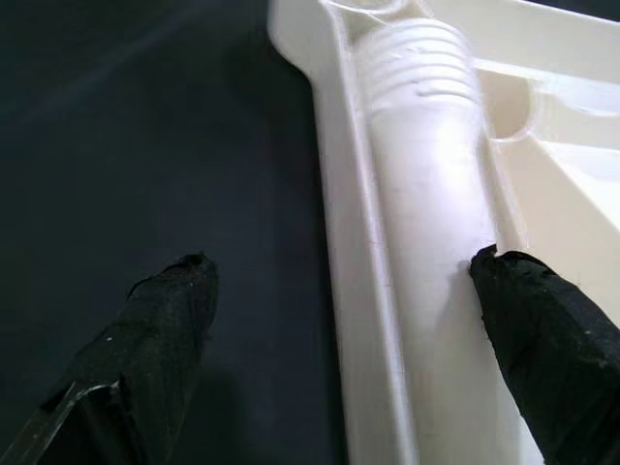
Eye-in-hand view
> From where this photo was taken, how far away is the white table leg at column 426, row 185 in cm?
About 11.1 centimetres.
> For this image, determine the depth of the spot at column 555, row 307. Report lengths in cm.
About 7.2 centimetres.
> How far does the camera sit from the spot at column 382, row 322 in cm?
About 9.8 centimetres.
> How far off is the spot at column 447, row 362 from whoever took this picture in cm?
About 9.7 centimetres.
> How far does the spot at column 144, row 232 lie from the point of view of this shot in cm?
About 12.2 centimetres.
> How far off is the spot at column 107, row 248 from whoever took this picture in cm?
About 11.7 centimetres.
